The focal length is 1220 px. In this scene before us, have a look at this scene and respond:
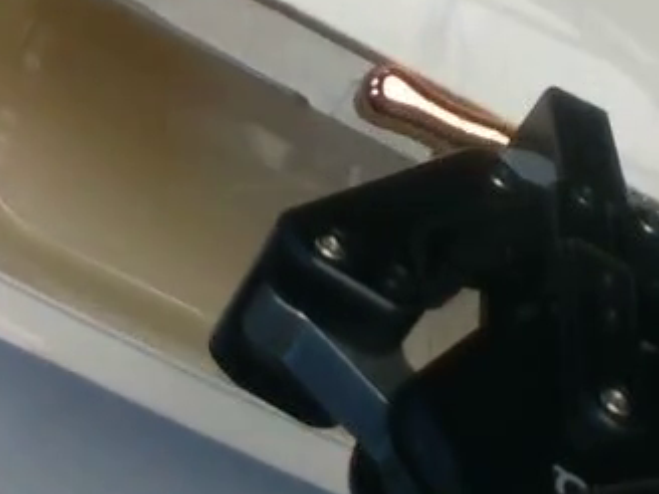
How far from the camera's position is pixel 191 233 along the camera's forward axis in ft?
1.821

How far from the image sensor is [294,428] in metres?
0.426

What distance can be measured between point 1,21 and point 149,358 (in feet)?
0.552

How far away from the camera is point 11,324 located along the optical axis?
416 mm

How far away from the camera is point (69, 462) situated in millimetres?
553

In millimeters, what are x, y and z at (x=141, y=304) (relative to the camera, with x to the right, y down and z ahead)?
(-82, 25, 539)

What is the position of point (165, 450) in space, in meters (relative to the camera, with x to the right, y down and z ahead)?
(-0.074, 0.093, 0.556)

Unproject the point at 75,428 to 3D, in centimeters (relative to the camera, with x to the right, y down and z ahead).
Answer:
(-11.4, 8.2, 55.3)

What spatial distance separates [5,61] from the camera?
1.757ft

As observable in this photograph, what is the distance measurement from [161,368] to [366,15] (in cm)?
17.0

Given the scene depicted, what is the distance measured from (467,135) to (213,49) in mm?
65

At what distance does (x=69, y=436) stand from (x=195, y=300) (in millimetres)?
83

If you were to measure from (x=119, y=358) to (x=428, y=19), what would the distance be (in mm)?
178

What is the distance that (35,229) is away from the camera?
1.800ft

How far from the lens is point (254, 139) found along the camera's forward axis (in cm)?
55.6

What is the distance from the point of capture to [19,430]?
55.1 centimetres

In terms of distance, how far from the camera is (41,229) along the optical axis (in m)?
0.549
